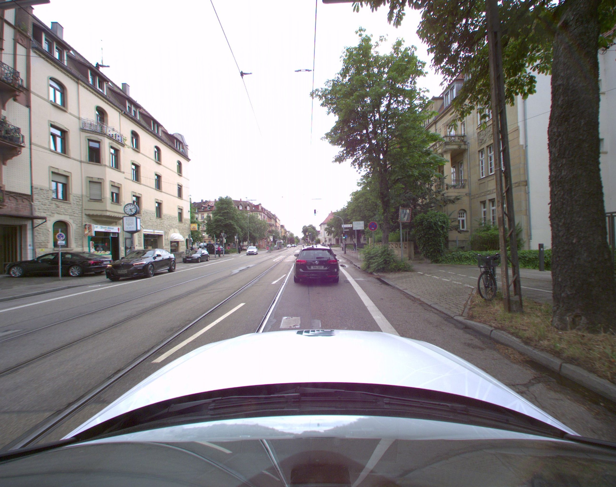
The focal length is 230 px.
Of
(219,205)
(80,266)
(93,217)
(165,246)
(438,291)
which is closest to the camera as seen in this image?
(438,291)

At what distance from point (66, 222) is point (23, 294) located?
11.9 m

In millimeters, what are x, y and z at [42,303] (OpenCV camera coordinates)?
(-8328, 1867, 7125)

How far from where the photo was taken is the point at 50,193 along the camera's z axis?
53.7 feet

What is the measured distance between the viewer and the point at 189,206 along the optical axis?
36.5 metres

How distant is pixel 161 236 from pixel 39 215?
13.6 meters

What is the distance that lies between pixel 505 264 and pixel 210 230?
188 feet

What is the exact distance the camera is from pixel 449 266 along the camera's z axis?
489 inches

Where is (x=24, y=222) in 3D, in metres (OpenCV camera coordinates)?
(-18.47, -1.23, 14.77)

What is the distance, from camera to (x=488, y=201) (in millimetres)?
17492

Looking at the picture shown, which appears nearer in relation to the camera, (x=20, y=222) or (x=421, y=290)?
(x=421, y=290)

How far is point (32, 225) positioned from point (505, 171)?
81.1ft

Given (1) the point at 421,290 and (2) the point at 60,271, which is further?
(2) the point at 60,271

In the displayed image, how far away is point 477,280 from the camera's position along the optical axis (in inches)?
213

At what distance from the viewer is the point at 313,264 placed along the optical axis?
8.11 meters

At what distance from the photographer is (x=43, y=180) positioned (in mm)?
15978

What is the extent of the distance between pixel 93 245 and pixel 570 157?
90.4 ft

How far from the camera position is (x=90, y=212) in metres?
19.0

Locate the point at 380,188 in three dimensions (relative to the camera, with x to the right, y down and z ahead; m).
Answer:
(3.67, -2.84, 12.37)

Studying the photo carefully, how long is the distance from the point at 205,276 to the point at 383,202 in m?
10.5

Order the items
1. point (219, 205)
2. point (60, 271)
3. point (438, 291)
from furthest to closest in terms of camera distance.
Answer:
point (219, 205)
point (60, 271)
point (438, 291)

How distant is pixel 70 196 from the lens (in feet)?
58.4

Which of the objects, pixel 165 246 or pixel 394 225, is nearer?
pixel 394 225
